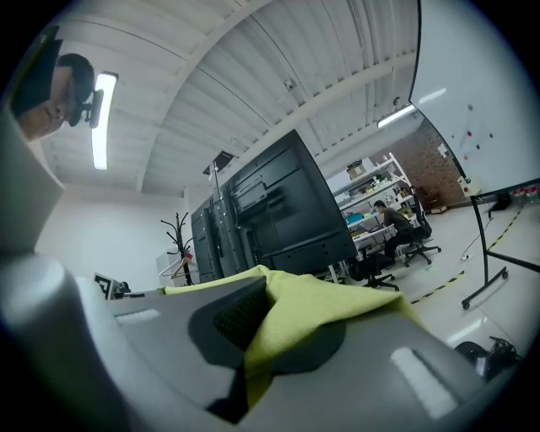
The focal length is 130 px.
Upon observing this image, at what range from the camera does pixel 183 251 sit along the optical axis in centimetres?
101.6

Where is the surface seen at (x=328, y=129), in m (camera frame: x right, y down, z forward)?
(1.174, -1.743, 2.216)

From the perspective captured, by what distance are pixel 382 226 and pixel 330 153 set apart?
2.06 metres

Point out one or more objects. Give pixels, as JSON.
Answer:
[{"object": "cloth", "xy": [311, 304]}]

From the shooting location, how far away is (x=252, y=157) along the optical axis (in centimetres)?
215.5

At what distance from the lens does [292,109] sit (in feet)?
5.35

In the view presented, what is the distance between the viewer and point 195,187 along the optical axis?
100.15 inches

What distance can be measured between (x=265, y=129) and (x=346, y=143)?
6.800ft

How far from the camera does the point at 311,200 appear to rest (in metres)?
0.53

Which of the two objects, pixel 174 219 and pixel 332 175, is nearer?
pixel 174 219

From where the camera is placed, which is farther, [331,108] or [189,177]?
[189,177]

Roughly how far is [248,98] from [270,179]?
1.50m

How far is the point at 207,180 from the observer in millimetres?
2574

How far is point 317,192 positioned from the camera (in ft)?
1.71

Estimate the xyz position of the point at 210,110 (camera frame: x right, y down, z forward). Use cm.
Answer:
(-78.2, -133.5, 127.4)

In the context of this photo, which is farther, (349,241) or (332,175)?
(332,175)

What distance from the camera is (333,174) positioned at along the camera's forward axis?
3.18 meters

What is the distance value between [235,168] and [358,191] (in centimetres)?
274.2
